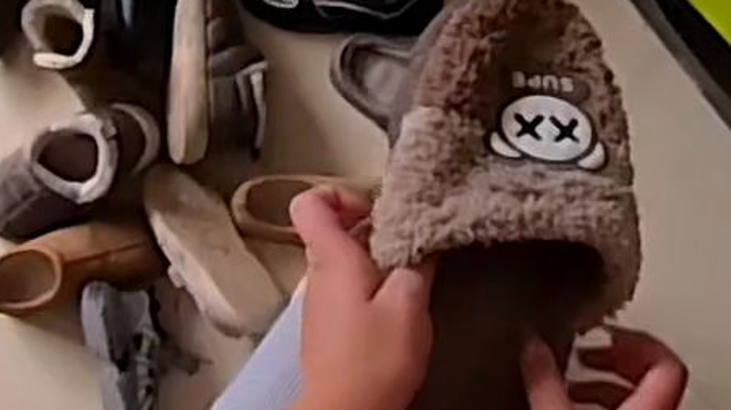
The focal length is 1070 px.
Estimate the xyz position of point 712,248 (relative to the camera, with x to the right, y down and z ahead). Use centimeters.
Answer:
(52.3, 6.6, 164.2)

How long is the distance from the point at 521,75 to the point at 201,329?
37.44 inches

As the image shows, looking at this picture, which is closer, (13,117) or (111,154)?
(111,154)

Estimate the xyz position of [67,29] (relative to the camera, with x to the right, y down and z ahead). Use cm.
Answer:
(-39.4, -23.1, 139.5)

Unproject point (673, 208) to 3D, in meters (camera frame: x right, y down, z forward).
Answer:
(0.468, 0.005, 1.653)

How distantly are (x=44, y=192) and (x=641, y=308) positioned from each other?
0.910 meters

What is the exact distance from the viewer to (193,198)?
1396 mm

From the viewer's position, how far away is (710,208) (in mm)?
1626

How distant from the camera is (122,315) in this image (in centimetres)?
136.7

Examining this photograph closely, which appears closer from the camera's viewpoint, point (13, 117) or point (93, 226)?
point (93, 226)

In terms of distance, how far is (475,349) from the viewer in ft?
1.866

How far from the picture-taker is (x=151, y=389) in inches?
54.71

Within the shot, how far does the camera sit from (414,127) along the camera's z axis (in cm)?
53.5

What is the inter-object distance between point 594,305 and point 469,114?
0.385 ft

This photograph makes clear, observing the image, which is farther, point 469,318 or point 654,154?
point 654,154

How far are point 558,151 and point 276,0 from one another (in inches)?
37.94

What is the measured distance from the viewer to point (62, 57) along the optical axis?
4.478 feet

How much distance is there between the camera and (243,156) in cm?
141.3

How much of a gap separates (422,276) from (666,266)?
1.253m

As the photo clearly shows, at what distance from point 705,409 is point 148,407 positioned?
86.9 cm

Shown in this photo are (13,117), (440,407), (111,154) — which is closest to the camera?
(440,407)

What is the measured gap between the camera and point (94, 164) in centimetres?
134.1

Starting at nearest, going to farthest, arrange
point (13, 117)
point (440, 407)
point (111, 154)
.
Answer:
point (440, 407) < point (111, 154) < point (13, 117)
